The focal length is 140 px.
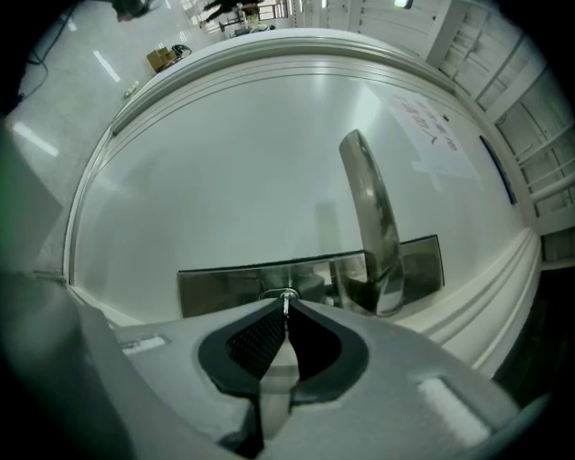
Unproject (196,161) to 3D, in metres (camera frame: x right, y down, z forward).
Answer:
(-0.143, -0.107, 0.179)

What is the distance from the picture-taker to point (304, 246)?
13.6 centimetres

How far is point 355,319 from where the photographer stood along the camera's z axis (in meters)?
0.063

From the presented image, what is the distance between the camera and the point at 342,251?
0.131 meters

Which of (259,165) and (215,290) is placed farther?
(259,165)

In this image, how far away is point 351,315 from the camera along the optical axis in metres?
0.068

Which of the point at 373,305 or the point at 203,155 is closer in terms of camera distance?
the point at 373,305

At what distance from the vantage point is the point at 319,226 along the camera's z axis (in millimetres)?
139

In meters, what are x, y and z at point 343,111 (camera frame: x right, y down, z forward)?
(0.094, -0.200, 0.178)

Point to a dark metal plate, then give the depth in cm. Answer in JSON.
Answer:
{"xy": [224, 283], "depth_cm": 12.7}

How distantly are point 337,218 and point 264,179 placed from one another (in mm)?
96

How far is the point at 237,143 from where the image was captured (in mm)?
178

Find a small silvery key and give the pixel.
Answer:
(286, 299)

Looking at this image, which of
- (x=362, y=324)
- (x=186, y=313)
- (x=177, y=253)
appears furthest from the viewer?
(x=177, y=253)

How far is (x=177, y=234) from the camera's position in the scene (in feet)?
0.501

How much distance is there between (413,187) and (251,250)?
0.218 m

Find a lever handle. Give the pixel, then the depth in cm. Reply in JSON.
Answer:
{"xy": [374, 234], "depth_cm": 7.3}

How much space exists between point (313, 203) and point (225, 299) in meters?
0.136

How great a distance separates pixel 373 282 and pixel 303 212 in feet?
0.314

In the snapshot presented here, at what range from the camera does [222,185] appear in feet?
0.533
